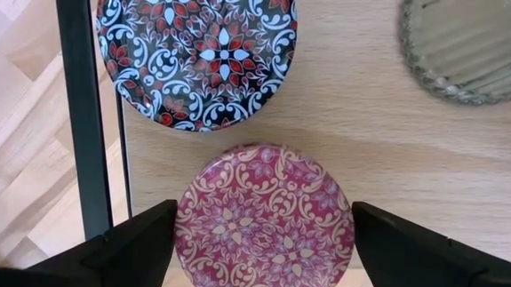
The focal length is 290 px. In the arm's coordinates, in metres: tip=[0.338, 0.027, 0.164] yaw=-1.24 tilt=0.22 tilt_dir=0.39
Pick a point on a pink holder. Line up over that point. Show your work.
Pink holder: pixel (264, 228)
Spot straight below the gripper: (262, 212)
Error right in the picture ≈ 0.000 m
Error up in the picture ≈ 0.000 m
Picture right, in the arm's axes = (cos(yaw), sin(yaw)) = (cos(-1.24), sin(-1.24)) = (0.325, -0.946)
Picture up, in the arm's axes = (-sin(yaw), cos(yaw)) = (0.946, 0.325)
Move = error right × picture right + error up × picture up = 0.000 × (0.325, -0.946) + 0.000 × (0.946, 0.325) = (0.000, 0.000) m
Target = tip + move = (0.338, 0.027) + (0.000, 0.000) = (0.338, 0.027) m
Distance to move = √(0.000² + 0.000²) = 0.000 m
Lined up to begin with (within 0.02 m)? 0.000 < 0.02, so yes
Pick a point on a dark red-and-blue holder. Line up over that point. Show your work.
Dark red-and-blue holder: pixel (196, 54)
Spot straight below the gripper: (262, 212)
Error right in the picture ≈ -0.021 m
Error up in the picture ≈ 0.054 m
Picture right, in the arm's axes = (cos(yaw), sin(yaw)) = (cos(-1.24), sin(-1.24)) = (0.325, -0.946)
Picture up, in the arm's axes = (-sin(yaw), cos(yaw)) = (0.946, 0.325)
Move = error right × picture right + error up × picture up = -0.021 × (0.325, -0.946) + 0.054 × (0.946, 0.325) = (0.044, 0.037) m
Target = tip + move = (0.338, 0.027) + (0.044, 0.037) = (0.382, 0.064) m
Distance to move = √(0.044² + 0.037²) = 0.057 m
Lined up to begin with (within 0.02 m)? 0.057 ≥ 0.02, so no
